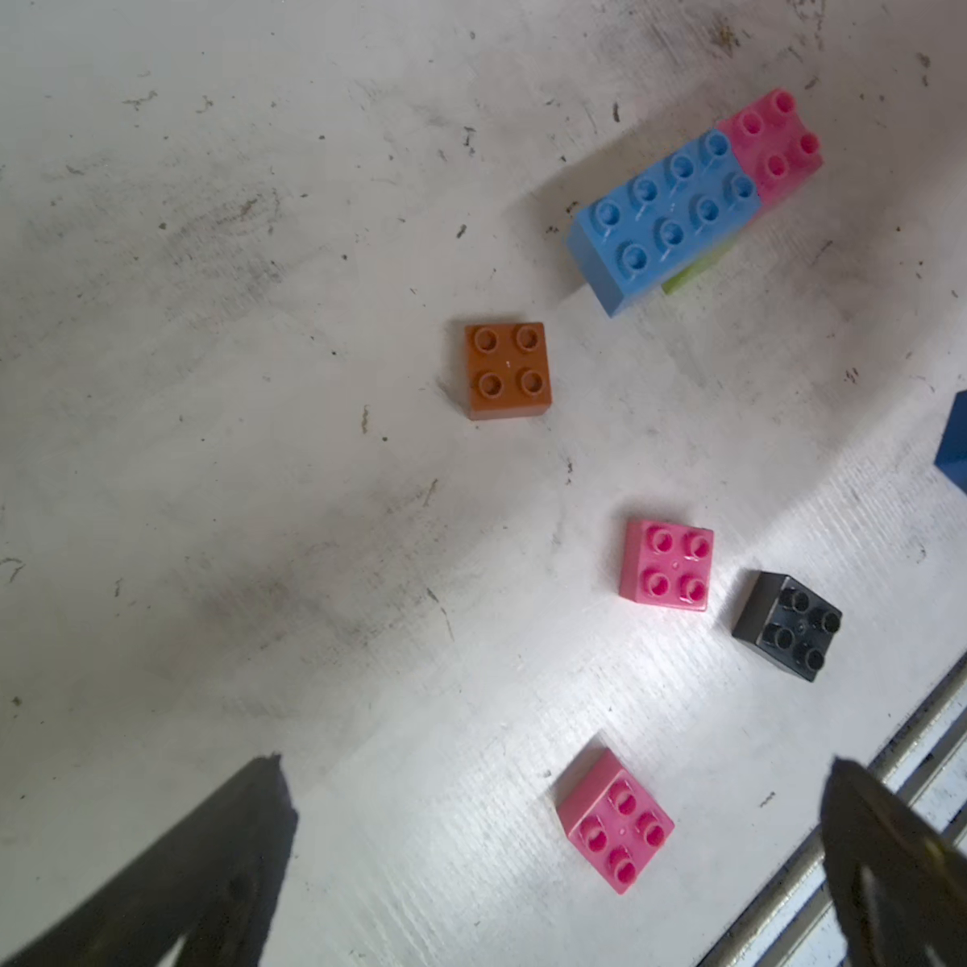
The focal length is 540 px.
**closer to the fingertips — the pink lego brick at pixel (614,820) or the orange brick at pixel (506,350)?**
The pink lego brick.

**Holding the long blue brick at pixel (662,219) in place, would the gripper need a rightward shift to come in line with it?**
Yes.

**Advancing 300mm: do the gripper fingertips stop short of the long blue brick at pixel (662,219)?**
No.

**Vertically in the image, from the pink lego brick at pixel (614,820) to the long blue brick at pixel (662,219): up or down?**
Up.

